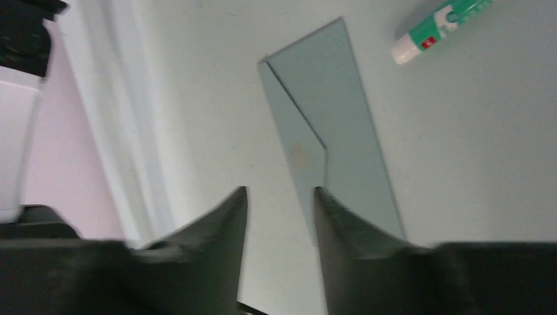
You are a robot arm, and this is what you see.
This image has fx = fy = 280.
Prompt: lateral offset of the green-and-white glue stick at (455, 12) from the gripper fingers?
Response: 11.3 centimeters right

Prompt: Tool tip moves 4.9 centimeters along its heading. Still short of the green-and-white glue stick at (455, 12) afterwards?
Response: Yes

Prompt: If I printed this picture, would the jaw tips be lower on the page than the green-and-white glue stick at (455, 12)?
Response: Yes

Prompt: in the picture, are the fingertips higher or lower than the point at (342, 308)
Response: Higher

